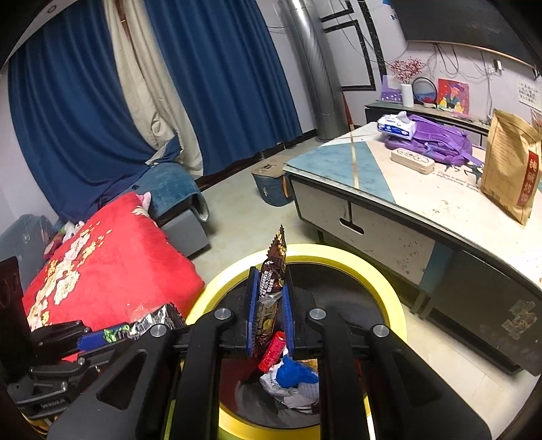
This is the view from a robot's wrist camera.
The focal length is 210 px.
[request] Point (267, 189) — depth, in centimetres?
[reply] ~133.1 cm.
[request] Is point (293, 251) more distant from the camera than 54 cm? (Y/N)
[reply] N.
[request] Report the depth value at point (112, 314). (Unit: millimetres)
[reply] ~202 mm.
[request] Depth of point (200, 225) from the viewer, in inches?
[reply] ~44.7 in.
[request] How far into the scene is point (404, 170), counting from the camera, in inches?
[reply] ~21.2 in.
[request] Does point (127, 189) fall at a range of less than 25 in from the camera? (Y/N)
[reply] N.
